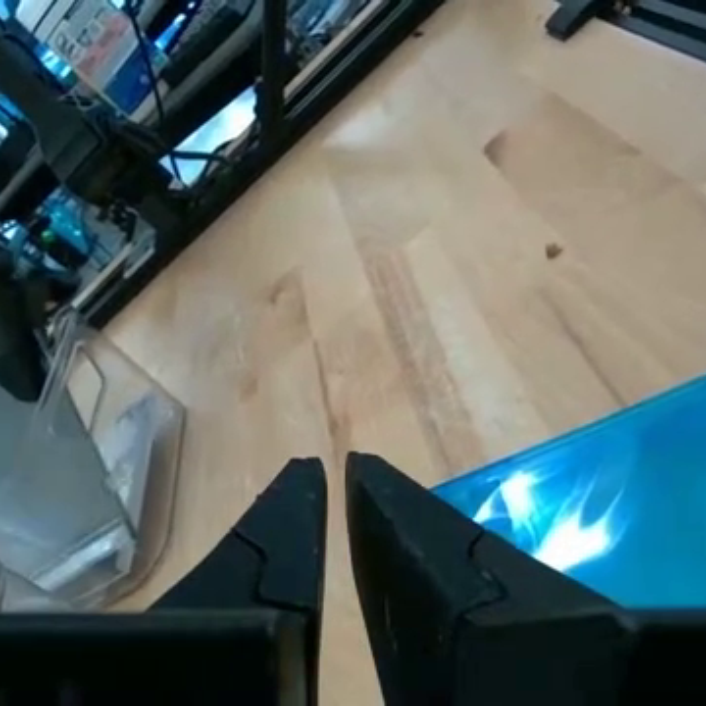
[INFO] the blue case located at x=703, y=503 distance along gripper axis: 5.0cm
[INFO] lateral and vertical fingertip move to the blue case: Right 10.6cm / down 3.8cm
